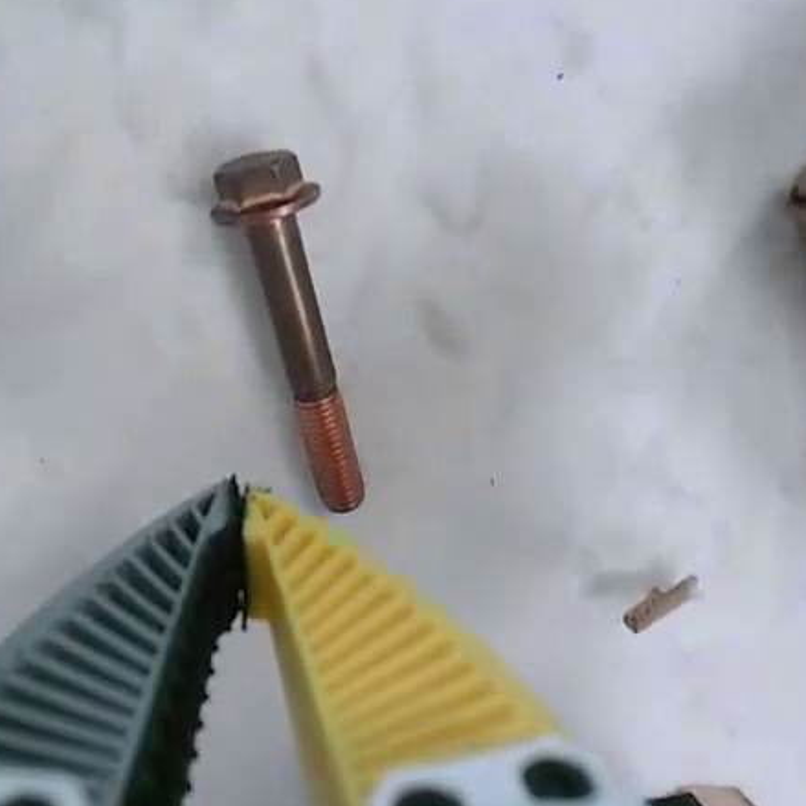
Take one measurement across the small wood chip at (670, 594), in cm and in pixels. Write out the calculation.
Real size ≈ 2.0 cm
Opposite edges: (625, 625), (697, 577)
Size in the image = sqrt((697 - 625)^2 + (625 - 577)^2) = 87 px
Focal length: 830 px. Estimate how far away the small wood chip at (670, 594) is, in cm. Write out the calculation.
Distance from the camera = focal length * real size / size in the image = 830 * 2.0 / 87 = 19.1 cm
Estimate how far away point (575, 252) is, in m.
0.174
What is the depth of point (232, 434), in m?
0.182
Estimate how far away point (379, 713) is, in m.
0.080
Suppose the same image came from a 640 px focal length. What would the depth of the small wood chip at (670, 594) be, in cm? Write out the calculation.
Distance from the camera = focal length * real size / size in the image = 640 * 2.0 / 87 = 14.7 cm
